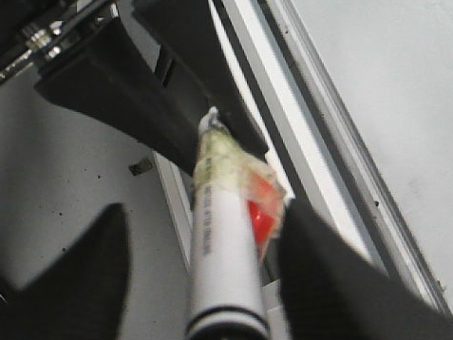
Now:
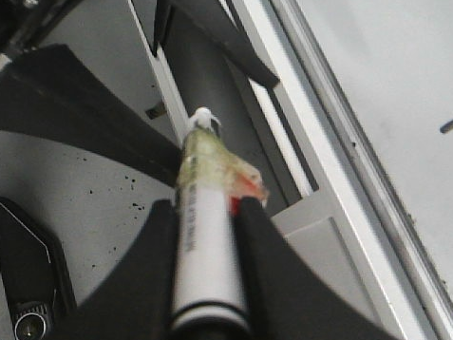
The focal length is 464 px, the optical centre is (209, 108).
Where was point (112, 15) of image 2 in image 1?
hidden
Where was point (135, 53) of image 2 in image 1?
hidden
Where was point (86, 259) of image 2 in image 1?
hidden
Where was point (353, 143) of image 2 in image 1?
[376, 202]
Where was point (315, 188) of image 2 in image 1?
hidden
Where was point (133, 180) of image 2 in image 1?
hidden
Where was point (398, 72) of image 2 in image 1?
[432, 127]
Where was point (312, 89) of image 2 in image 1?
[330, 144]
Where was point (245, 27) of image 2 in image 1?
[257, 79]
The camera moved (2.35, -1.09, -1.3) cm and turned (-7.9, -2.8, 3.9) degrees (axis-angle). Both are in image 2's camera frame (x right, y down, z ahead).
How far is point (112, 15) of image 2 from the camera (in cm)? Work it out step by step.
In image 1: hidden, so can't triangulate
Depth ≈ 129.1 cm
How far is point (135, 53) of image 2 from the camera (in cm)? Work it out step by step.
In image 1: hidden, so can't triangulate
Depth ≈ 125.8 cm
